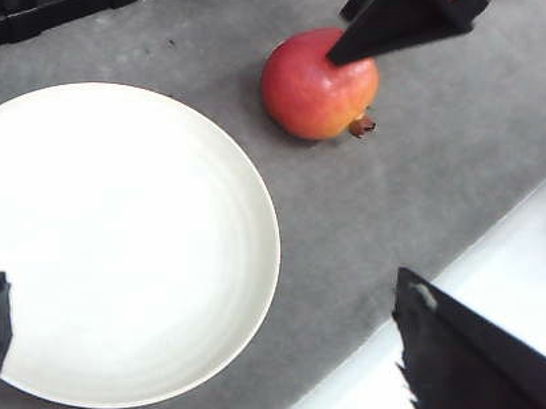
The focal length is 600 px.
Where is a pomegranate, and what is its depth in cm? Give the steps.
Position in the image: (315, 97)
Edge pixels: (261, 83), (377, 83)
Span in the image = 377 − 261 = 116 px
Physical span ≈ 8.2 cm
Distance = focal length × physical span ÷ span in the image = 600 × 8.2 ÷ 116 = 42.4 cm
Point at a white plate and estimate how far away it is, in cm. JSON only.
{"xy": [124, 214], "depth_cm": 37.7}
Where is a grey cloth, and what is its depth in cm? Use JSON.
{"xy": [477, 112], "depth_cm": 52.8}
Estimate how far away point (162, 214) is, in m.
0.385
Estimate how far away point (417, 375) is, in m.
0.112
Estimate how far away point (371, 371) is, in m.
0.362
